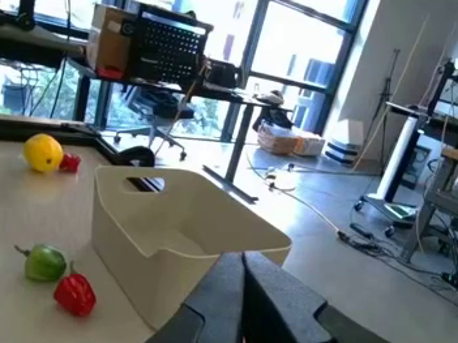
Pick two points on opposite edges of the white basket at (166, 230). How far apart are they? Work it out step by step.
Real size ≈ 15.5 cm
Edge pixels: (103, 261), (229, 195)
Apparent size = √((229 - 103)² + (261 - 195)²) = 142 px
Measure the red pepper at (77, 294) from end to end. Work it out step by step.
Real size ≈ 3.5 cm
Edge pixels: (60, 280), (92, 308)
Apparent size = √((92 - 60)² + (308 - 280)²) = 43 px
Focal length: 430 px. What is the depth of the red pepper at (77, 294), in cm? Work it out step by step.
Distance from the camera = focal length · real size / apparent size = 430 · 3.5 / 43 = 35.0 cm
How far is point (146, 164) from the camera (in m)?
0.74
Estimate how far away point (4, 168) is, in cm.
59.6
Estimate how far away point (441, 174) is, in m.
2.88
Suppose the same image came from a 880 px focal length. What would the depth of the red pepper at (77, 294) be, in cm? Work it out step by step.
Distance from the camera = focal length · real size / apparent size = 880 · 3.5 / 43 = 71.6 cm
